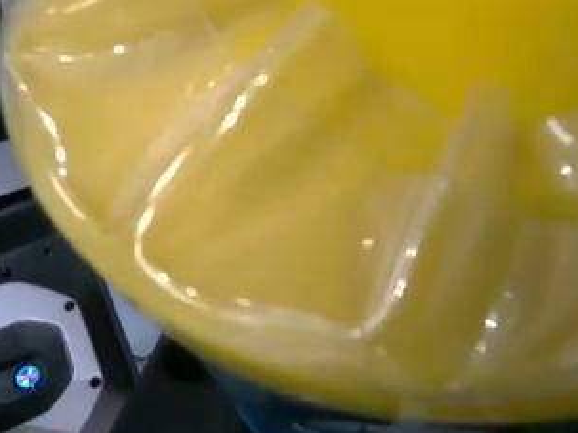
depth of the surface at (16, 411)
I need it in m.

~0.438 meters

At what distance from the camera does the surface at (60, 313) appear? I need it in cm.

~45.7 centimeters

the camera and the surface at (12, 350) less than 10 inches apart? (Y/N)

N

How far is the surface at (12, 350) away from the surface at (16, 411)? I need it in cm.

~4.4 centimeters

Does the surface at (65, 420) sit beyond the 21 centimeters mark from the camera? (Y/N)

Y

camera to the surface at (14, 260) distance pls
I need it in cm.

~49.7 centimeters

